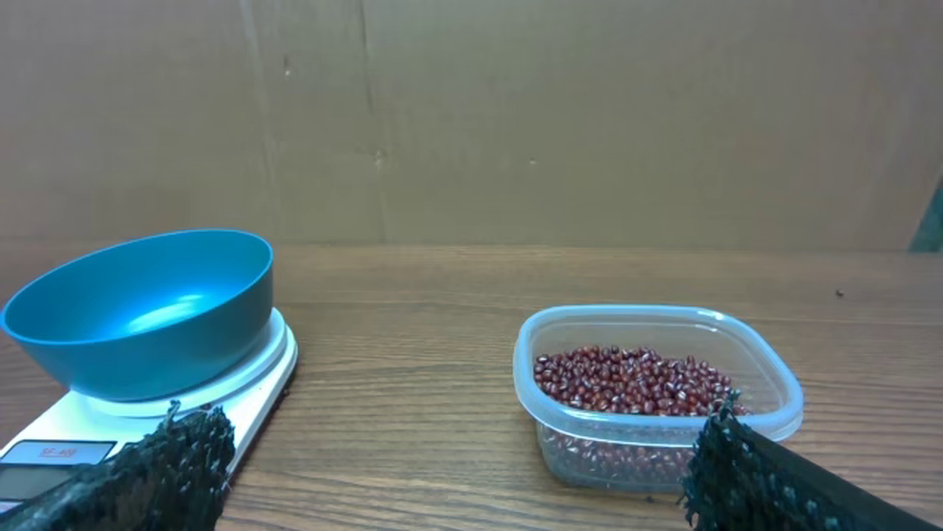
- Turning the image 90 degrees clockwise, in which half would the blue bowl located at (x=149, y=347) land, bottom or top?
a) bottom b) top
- b)
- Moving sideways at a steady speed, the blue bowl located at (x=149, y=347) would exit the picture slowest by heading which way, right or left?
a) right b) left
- a)
